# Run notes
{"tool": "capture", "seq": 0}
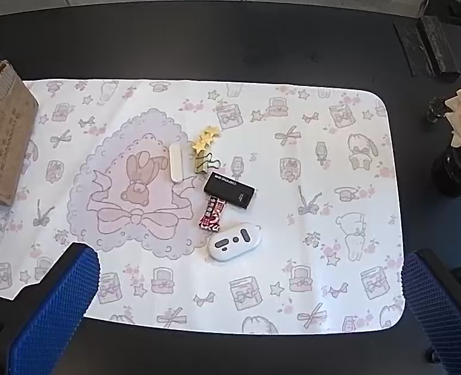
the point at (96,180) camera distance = 54.2 cm
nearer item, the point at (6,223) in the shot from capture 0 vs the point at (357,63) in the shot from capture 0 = The point at (6,223) in the shot from capture 0
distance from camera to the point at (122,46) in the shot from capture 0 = 63.5 cm
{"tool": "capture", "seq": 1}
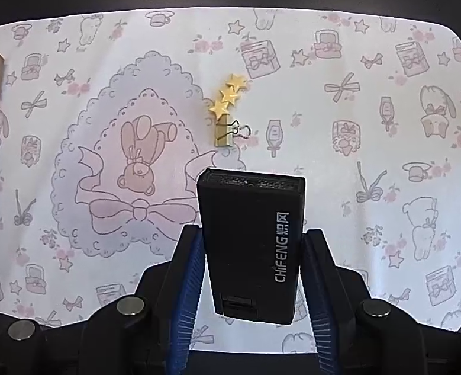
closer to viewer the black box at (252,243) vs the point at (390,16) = The black box at (252,243)
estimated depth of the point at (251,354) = 38.1 cm
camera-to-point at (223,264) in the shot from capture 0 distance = 50.0 cm
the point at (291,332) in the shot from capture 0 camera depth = 46.6 cm
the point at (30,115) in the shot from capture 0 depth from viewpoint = 56.0 cm
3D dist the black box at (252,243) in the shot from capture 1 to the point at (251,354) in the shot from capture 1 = 31.1 cm
